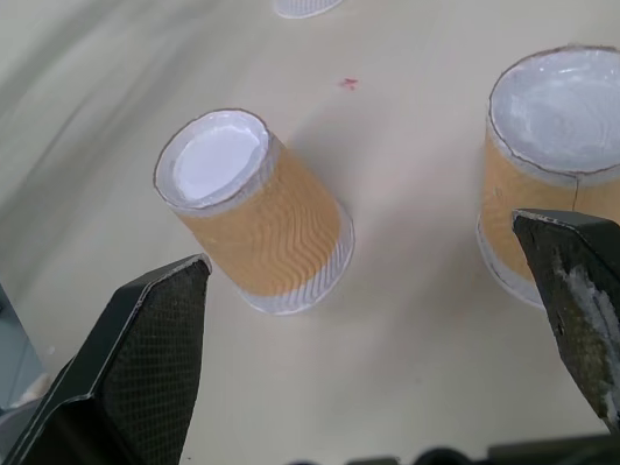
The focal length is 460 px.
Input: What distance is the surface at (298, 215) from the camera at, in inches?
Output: 7.7in
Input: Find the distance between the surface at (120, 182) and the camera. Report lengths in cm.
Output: 32.1cm
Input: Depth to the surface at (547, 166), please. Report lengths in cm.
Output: 13.5cm
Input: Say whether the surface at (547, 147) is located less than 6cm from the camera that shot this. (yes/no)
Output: No
